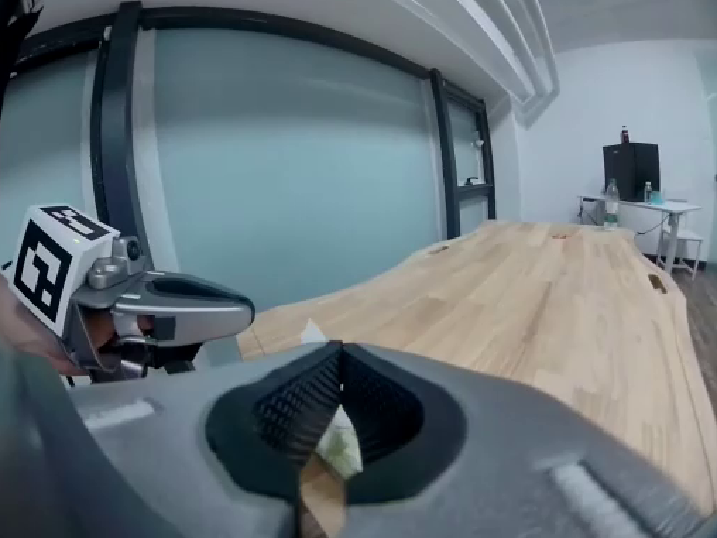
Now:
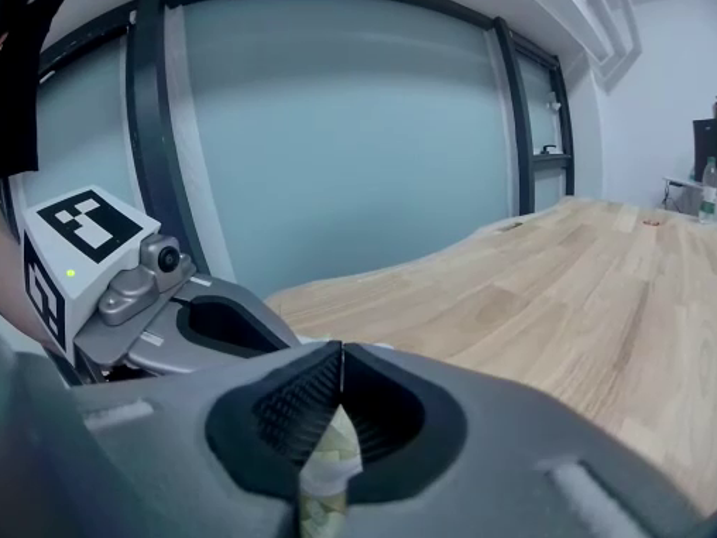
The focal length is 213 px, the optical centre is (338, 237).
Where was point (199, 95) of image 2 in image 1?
[162, 124]
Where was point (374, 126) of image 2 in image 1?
[323, 165]
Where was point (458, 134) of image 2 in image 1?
[393, 172]
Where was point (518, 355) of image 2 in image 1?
[450, 340]
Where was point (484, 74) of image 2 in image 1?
[418, 118]
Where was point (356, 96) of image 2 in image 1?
[308, 138]
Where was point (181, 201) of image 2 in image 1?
[140, 230]
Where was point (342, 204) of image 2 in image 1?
[293, 234]
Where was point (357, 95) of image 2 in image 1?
[309, 137]
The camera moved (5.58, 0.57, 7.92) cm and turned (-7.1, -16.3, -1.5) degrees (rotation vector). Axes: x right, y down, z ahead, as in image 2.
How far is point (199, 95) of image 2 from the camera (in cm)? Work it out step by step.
Match in image 1: (162, 124)
Lens distortion: too large to triangulate
Depth by eye ≈ 57.7 cm
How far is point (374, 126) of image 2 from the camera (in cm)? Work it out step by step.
Match in image 1: (323, 165)
Lens distortion: too large to triangulate
Depth by eye ≈ 77.4 cm
